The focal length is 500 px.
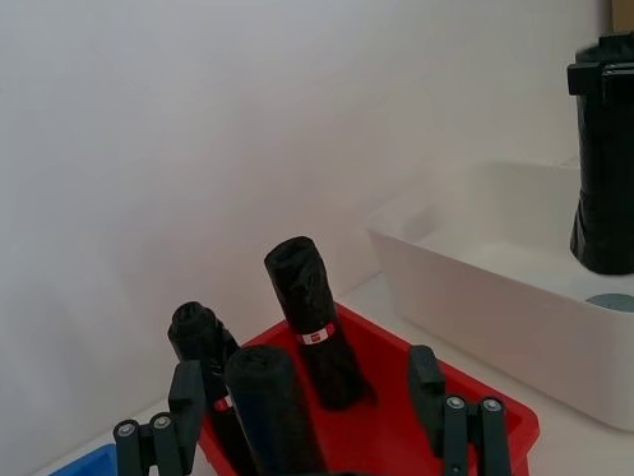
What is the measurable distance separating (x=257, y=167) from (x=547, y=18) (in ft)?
1.634

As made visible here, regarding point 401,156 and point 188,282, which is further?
point 401,156

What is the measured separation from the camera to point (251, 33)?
499 mm

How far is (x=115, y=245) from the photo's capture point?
0.474m

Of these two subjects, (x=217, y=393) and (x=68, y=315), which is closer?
(x=217, y=393)

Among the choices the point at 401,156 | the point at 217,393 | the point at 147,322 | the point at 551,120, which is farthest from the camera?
the point at 551,120

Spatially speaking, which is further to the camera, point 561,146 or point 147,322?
point 561,146

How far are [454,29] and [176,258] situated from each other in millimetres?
447

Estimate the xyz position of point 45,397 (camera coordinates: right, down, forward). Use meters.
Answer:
(-0.258, 0.152, 0.469)

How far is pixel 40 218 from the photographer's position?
433 mm

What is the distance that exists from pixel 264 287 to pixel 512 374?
267 millimetres

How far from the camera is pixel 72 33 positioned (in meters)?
0.413

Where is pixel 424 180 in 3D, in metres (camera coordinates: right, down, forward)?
(0.139, -0.076, 0.666)

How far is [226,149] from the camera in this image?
513 millimetres

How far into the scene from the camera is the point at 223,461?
355 millimetres

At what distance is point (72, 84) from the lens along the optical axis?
1.386 ft

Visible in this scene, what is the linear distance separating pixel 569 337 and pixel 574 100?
563 millimetres

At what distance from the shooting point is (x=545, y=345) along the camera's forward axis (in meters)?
0.387

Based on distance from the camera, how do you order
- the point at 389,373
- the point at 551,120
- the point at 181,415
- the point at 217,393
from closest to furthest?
1. the point at 181,415
2. the point at 217,393
3. the point at 389,373
4. the point at 551,120

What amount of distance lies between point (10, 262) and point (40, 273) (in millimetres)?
27

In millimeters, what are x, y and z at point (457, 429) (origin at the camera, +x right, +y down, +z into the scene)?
(42, 57, 157)

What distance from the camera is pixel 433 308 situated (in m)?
0.490

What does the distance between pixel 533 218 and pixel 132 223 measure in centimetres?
43.0
